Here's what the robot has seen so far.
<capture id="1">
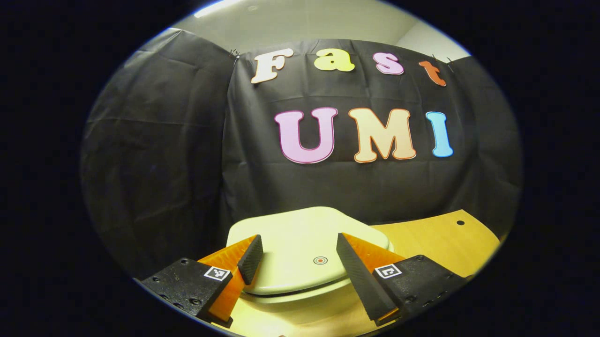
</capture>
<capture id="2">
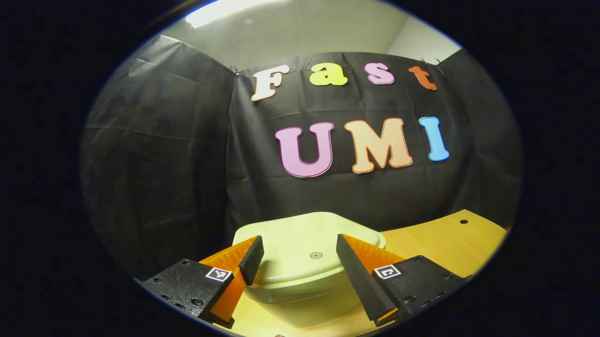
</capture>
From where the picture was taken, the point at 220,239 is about six hundred thirty-six millimetres away.
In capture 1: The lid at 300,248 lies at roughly one hundred forty-seven millimetres from the camera.
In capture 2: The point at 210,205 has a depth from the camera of six hundred thirty millimetres.
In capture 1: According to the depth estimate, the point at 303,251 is one hundred forty millimetres from the camera.
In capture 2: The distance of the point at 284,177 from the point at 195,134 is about five hundred thirteen millimetres.
